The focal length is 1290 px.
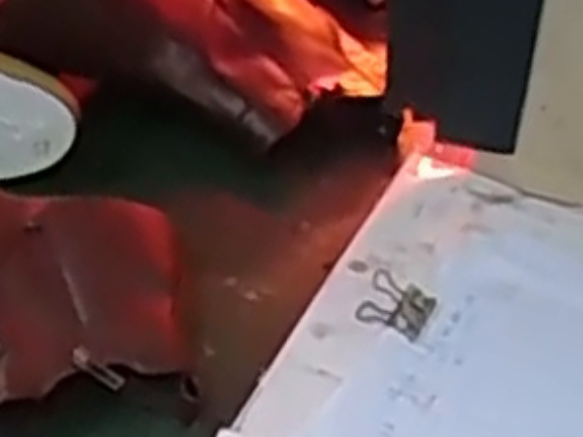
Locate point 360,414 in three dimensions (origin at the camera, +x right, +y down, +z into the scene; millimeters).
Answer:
(35, 100, 656)

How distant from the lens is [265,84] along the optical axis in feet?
2.94

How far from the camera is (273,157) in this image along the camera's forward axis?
2.902 ft

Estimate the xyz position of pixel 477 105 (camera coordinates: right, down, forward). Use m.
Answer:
(0.117, -0.071, 0.824)

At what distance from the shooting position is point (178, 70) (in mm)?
907

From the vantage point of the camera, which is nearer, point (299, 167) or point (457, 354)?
point (457, 354)

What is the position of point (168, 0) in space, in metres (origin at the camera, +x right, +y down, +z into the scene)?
(-0.086, -0.152, 0.910)

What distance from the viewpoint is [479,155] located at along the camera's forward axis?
81.4 centimetres

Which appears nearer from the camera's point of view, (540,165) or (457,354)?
(457,354)

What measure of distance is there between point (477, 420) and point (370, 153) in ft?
0.90

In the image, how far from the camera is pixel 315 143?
88.7cm

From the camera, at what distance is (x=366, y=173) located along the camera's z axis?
88.0 cm

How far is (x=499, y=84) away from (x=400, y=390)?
0.22 meters

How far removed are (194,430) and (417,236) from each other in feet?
0.59

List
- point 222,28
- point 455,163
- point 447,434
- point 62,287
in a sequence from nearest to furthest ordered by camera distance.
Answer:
point 447,434 → point 62,287 → point 455,163 → point 222,28

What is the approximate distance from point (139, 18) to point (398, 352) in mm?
336

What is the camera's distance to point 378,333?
70.4cm

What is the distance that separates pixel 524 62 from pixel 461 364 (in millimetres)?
192

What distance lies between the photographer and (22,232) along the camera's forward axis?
77.1cm

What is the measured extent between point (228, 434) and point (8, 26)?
14.33 inches

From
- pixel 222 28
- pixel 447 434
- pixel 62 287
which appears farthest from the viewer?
pixel 222 28

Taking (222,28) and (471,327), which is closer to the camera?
(471,327)

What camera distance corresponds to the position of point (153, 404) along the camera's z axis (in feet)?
2.33
